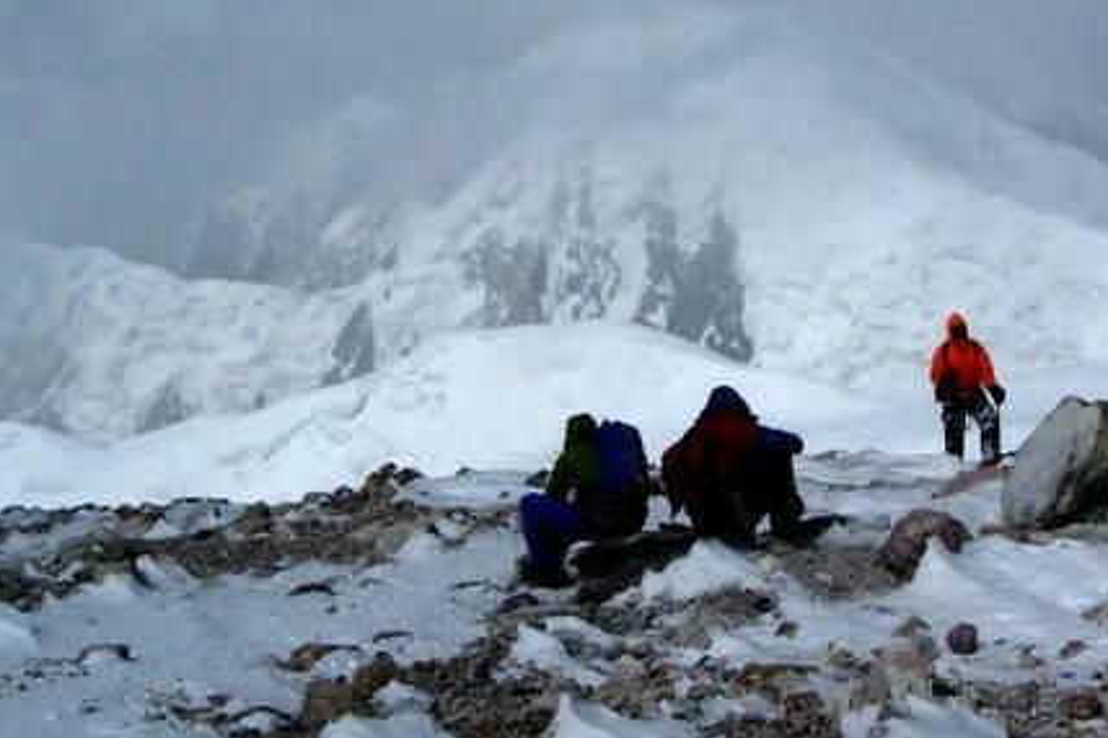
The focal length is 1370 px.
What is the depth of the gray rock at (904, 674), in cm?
657.8
